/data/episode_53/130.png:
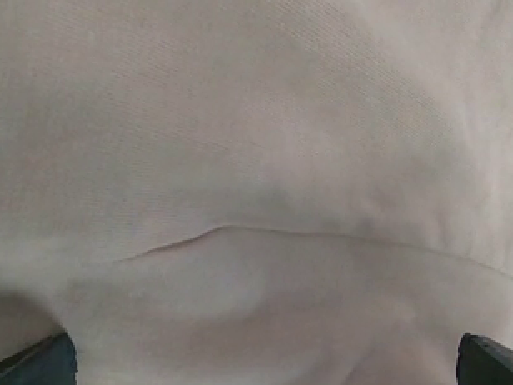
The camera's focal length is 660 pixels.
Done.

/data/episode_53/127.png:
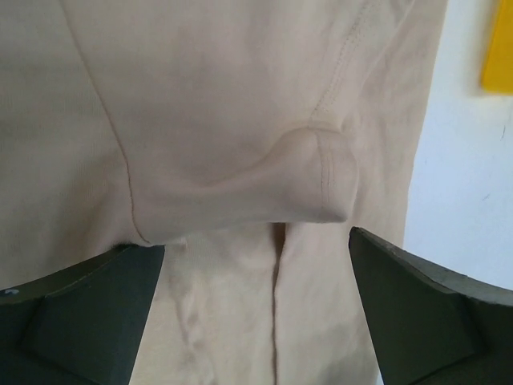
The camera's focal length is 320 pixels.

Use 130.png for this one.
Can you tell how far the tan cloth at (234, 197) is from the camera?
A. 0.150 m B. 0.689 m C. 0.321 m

A. 0.150 m

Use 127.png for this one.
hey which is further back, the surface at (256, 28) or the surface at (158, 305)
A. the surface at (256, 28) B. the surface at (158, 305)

B. the surface at (158, 305)

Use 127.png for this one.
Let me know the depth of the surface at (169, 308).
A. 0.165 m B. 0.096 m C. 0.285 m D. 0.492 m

A. 0.165 m

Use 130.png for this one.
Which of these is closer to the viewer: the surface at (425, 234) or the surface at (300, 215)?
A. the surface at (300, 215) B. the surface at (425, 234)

A. the surface at (300, 215)

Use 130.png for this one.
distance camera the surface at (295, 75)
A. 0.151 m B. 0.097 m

A. 0.151 m

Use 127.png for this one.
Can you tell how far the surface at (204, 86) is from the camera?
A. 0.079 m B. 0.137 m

B. 0.137 m

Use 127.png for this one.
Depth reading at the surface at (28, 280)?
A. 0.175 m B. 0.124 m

B. 0.124 m

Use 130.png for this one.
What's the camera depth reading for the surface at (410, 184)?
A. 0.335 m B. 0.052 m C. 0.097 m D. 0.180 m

D. 0.180 m

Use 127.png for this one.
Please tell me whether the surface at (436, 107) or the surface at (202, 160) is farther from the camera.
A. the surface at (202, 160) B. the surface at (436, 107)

B. the surface at (436, 107)

